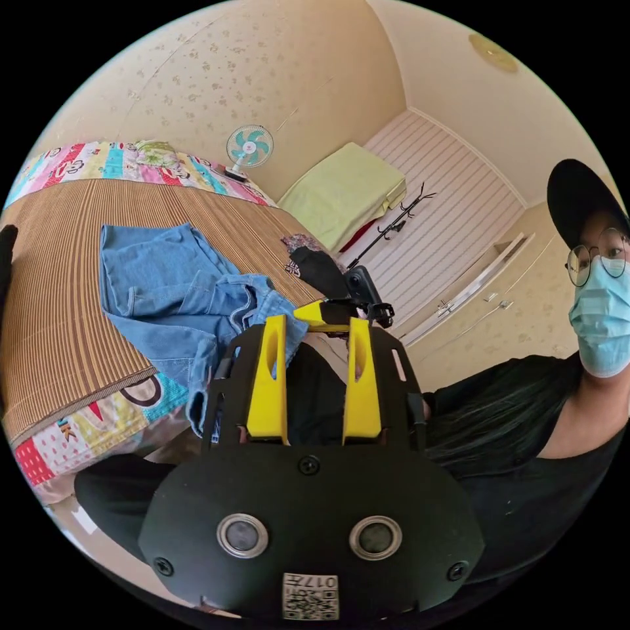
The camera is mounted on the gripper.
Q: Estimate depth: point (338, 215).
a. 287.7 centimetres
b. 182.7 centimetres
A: b
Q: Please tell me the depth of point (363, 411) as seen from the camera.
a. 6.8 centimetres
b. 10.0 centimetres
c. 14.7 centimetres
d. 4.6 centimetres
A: a
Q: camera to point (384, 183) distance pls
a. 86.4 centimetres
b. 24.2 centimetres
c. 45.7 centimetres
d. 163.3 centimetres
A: d
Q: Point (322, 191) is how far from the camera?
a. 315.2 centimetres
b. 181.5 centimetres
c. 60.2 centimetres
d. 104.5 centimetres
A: b
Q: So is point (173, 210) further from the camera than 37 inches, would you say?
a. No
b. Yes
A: a
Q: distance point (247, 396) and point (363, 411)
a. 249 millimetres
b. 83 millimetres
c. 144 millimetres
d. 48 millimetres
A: d
